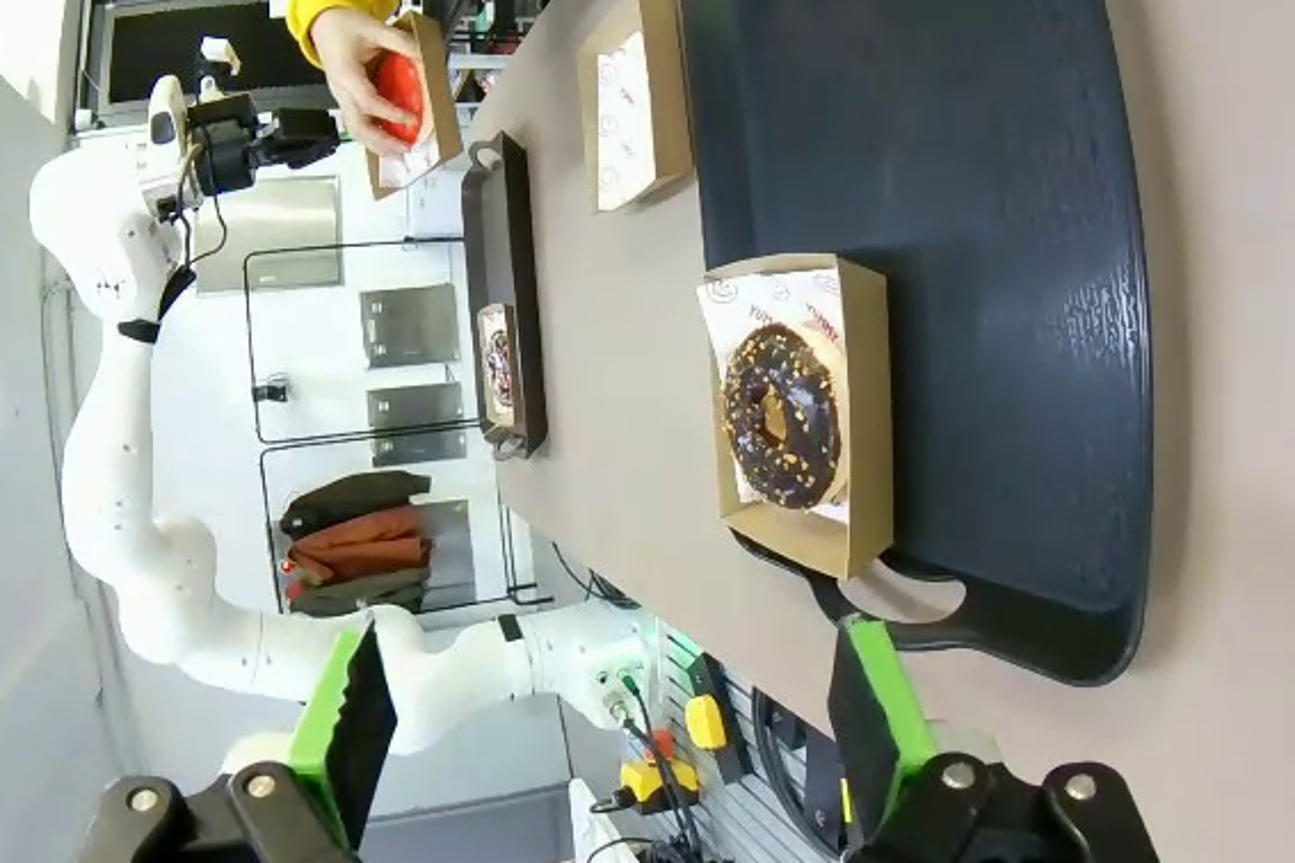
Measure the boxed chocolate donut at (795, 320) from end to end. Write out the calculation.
Physical span ≈ 15.2 cm
Opposite edges: (789, 257), (811, 567)
Span in pixels = √((811 − 789)² + (567 − 257)²) = 311 px
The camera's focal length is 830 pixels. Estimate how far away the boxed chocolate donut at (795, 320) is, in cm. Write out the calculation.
Depth = focal length × physical span ÷ span in pixels = 830 × 15.2 ÷ 311 = 40.6 cm
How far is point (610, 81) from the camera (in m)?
0.623
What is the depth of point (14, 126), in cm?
305.9
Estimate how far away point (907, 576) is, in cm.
35.7
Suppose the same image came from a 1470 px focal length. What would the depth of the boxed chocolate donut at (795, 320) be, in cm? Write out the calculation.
Depth = focal length × physical span ÷ span in pixels = 1470 × 15.2 ÷ 311 = 71.8 cm
